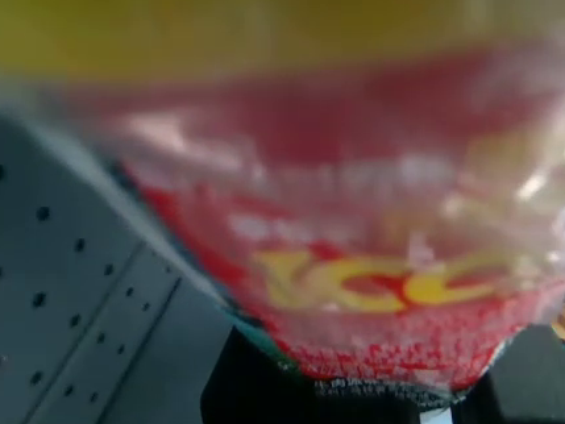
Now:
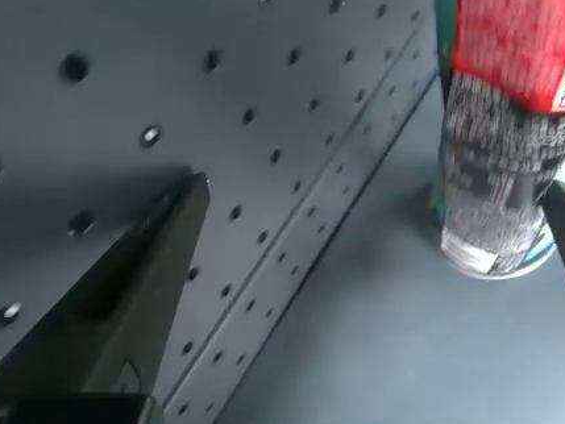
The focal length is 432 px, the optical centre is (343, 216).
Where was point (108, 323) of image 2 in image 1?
on the gripper
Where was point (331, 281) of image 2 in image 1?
[137, 400]
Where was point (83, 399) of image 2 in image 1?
on the gripper
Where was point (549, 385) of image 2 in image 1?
out of view
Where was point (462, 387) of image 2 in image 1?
out of view
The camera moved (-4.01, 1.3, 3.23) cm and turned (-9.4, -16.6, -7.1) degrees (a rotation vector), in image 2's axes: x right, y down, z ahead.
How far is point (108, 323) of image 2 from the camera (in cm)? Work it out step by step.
Match in image 1: it moves with the camera, so can't triangulate
Depth by eye ≈ 7.7 cm
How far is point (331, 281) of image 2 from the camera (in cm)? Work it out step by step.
Match in image 1: (137, 400)
Lens distortion: small
With the camera's turn undone = (137, 400) rotated by (9.4, 16.6, 7.1) degrees = (267, 293)
Disparity in x = 267 − 331 = -64 px
Pixels from centre = 267 − 343 = -76 px
Depth = (focal length × move right − pixels from centre × move ahead) ÷ disparity = (432 × (-4.01) − (-76) × 3.23) ÷ (-64) = (-1732.32 − (-245.48)) ÷ (-64) = -1486.84 ÷ (-64) = 23.2 cm
